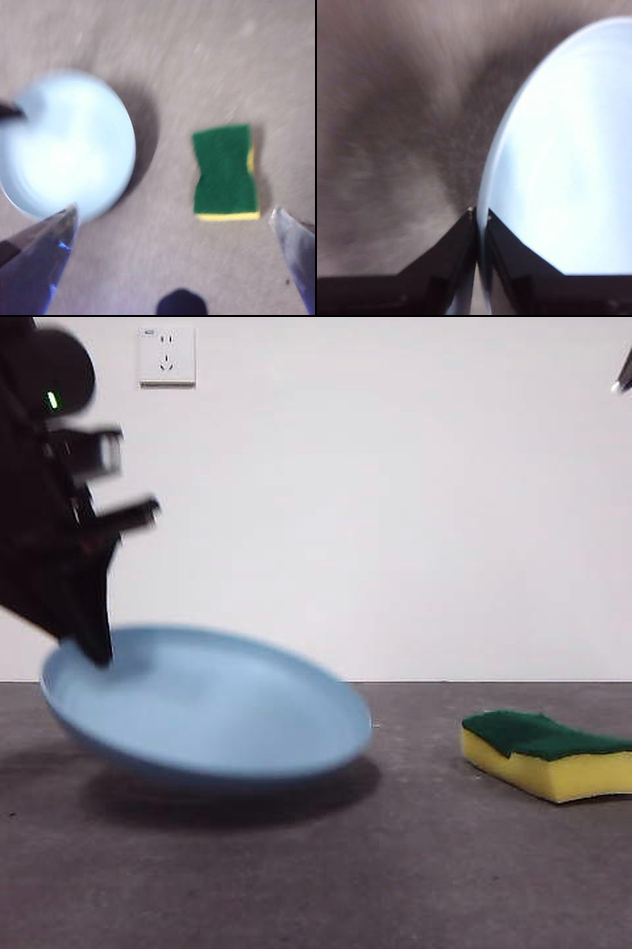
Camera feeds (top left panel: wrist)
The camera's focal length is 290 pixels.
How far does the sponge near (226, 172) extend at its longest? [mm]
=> 103
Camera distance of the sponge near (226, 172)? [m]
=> 0.31
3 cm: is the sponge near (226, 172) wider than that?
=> Yep
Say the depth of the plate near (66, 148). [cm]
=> 43
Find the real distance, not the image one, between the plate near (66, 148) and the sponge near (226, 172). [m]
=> 0.25
